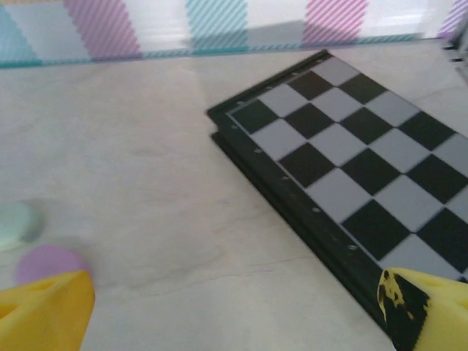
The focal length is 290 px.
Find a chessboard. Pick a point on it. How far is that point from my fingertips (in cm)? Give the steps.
Where the fingertips would meet: at (235, 284), depth ≈ 9.3 cm
Chessboard: at (363, 172), depth ≈ 25.7 cm
Forward = object depth − fingertip depth = 25.7 − 9.3 = 16.4 cm
Right of the fingertips ≈ 11.8 cm
Down from the fingertips ≈ -3.9 cm
Total distance = √(forward² + right² + down²) = √(16.4² + 11.8² + (-3.9)²) = 20.6 cm
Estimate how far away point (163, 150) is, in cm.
34.0
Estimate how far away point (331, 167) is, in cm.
26.2
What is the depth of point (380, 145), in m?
0.272
